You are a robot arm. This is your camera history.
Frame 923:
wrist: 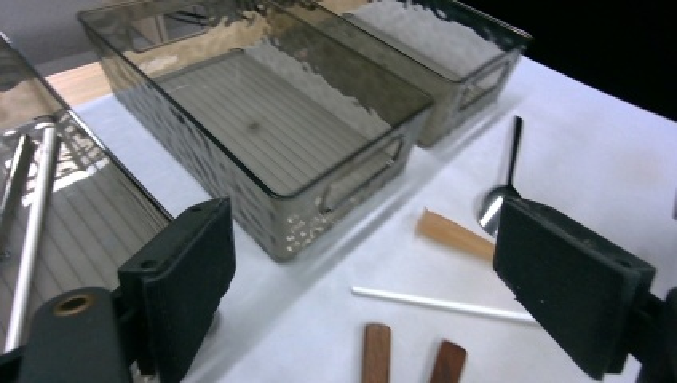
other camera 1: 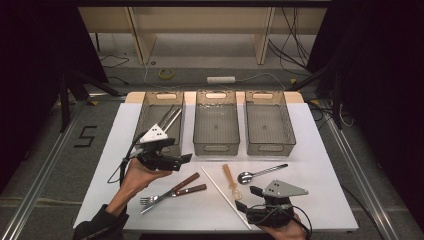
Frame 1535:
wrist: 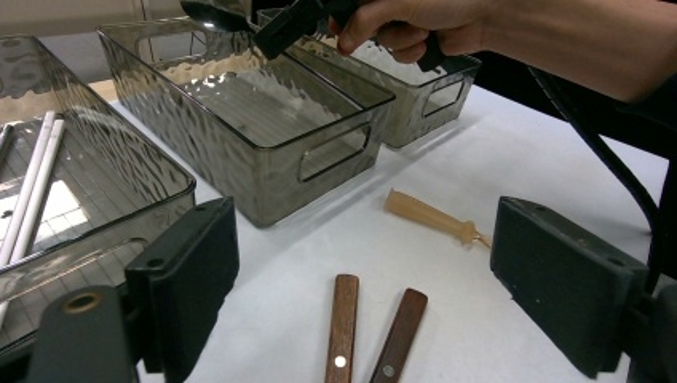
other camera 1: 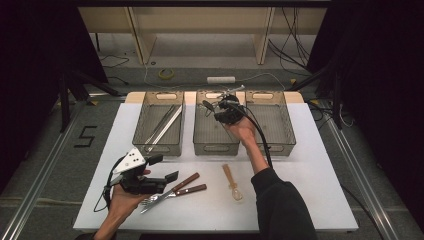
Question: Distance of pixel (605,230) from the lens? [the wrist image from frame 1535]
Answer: 33.2 cm

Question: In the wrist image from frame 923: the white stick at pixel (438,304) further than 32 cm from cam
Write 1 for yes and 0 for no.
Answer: 0

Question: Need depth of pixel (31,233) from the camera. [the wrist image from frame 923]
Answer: 22.7 cm

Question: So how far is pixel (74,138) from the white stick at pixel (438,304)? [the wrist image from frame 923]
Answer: 31.5 cm

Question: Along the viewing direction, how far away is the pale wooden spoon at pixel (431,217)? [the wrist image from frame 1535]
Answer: 29.4 cm

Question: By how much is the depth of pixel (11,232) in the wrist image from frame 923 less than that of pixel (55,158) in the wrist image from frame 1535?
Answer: 5.5 cm

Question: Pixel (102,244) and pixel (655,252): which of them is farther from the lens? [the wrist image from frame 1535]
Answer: Pixel (655,252)

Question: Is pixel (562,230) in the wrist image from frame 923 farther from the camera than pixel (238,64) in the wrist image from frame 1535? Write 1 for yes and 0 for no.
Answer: 0

